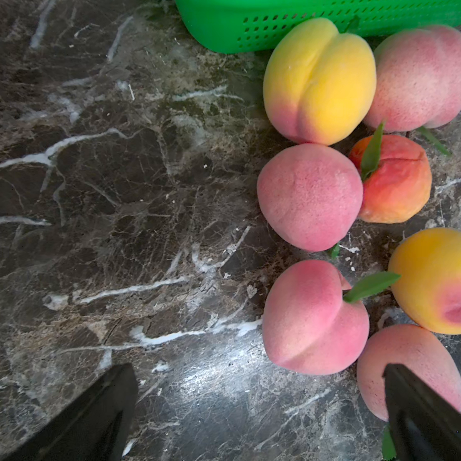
[request] Tell me how much farther the gripper must advance to line up with the peach at column 446, row 293. (in metres) Tell me briefly.
[reply] About 0.088m.
[request] Determine the axial distance between the fingertips and the leaf at column 377, row 282. (in metres) Tell me briefly.
[reply] 0.080m from the fingertips.
[request] Estimate how far the green basket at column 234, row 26 sits to the left or right of the gripper tips. (in metres) Tell me briefly.
[reply] Close to 0.017m left.
[request] In the direction the gripper is pointing, how far off is the green basket? (in metres) Tell me briefly.
[reply] About 0.158m.
